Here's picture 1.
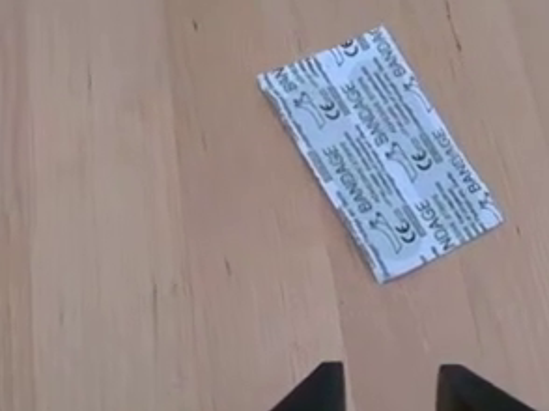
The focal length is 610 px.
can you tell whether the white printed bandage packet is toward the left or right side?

right

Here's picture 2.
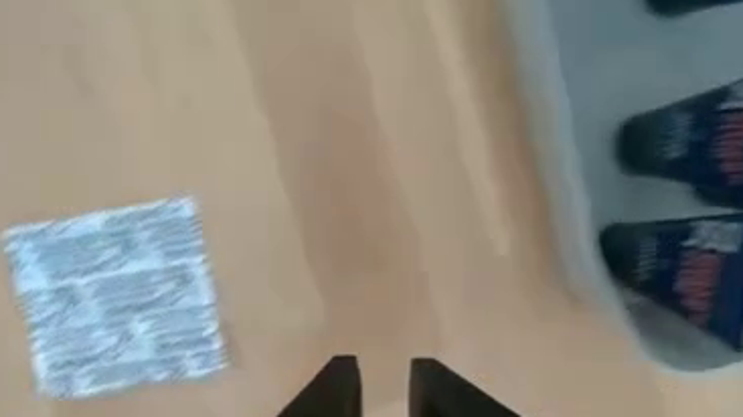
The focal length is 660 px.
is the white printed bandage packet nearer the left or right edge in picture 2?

left

